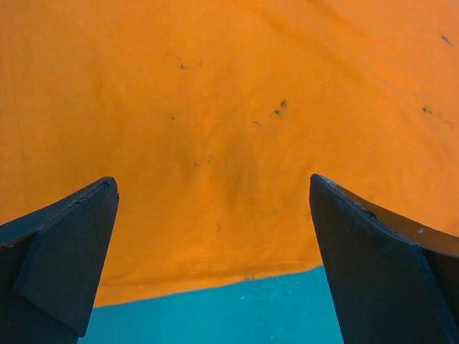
| L/R of the orange fabric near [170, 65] w.r.t. gripper | left |
| end effector to the orange fabric axial (cm) | 13.9 |
